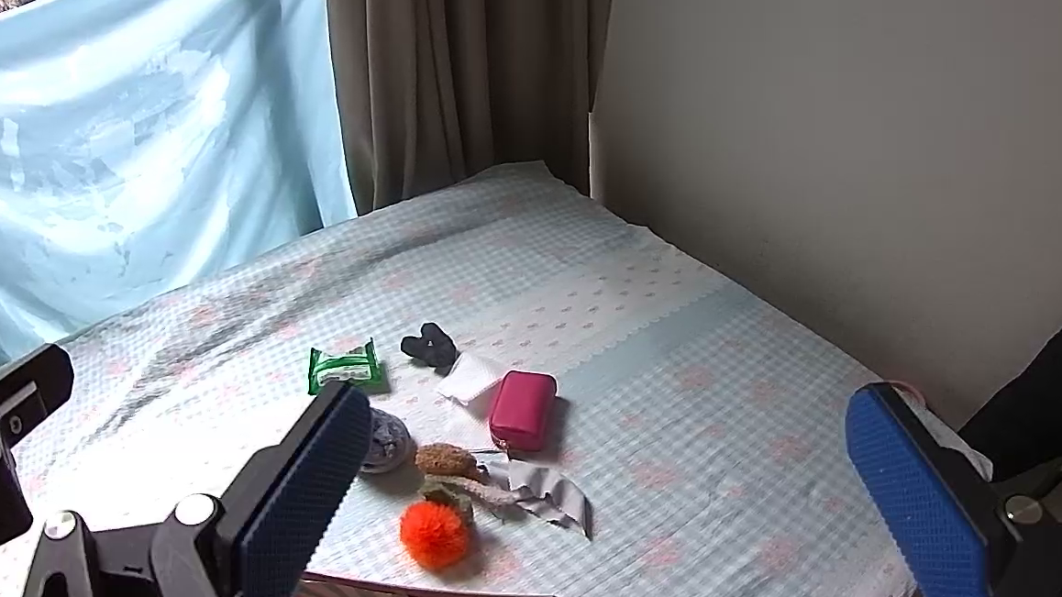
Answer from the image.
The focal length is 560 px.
- Suppose a calibration error shifted a marker from the pink pouch to the green packet at pixel [345, 368]. In which direction is the shift, right or left?
[1] left [2] right
- [1]
- Does a push to the left in the image carry the green packet at pixel [345, 368] away from or toward the pink pouch?
[1] away from [2] toward
- [1]
- Measuring in pixels up from the bottom edge of the photo, is the pink pouch at a greater height than the orange pom-pom?
[1] no [2] yes
- [2]
- If you rotated this photo by 180 degrees, would the green packet at pixel [345, 368] be the lower of the two, compared with the orange pom-pom?
[1] no [2] yes
- [2]
